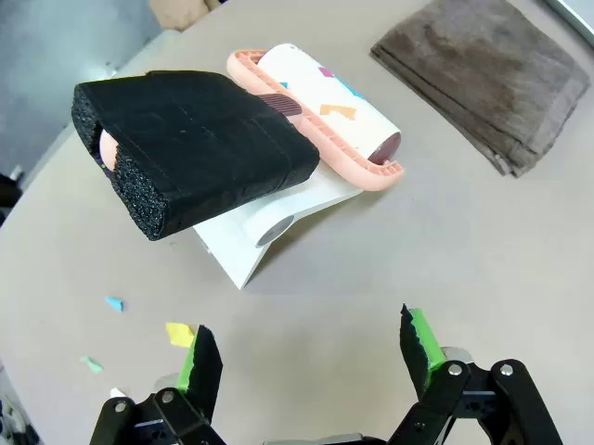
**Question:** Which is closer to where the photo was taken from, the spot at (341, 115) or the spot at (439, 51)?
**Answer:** the spot at (341, 115)

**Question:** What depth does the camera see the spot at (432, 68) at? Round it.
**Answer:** 0.24 meters

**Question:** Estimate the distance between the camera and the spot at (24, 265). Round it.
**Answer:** 0.28 meters

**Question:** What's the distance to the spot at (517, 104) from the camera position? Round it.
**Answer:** 0.22 meters

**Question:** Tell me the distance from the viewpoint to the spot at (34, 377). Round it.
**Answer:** 0.26 meters

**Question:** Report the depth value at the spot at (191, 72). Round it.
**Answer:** 0.14 meters

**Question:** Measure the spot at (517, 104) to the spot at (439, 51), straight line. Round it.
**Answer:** 0.08 meters

